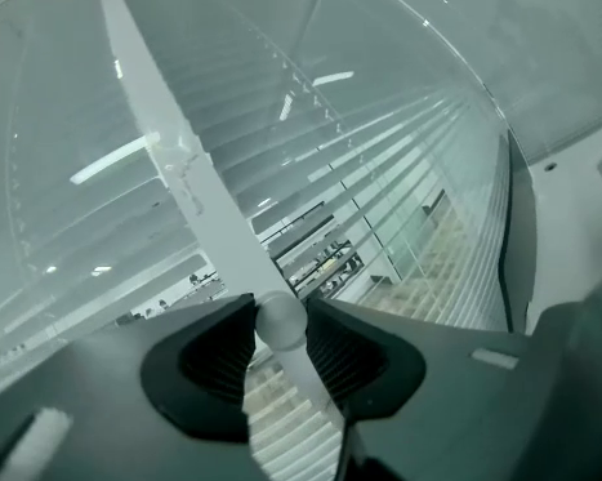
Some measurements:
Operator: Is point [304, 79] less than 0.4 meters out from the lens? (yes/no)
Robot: yes
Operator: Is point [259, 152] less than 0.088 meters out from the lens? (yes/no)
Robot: no
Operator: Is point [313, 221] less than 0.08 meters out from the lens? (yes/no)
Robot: no
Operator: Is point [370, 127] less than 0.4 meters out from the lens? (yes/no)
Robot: yes
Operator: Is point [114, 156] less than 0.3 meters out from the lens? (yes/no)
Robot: yes
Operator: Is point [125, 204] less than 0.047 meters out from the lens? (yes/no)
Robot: no
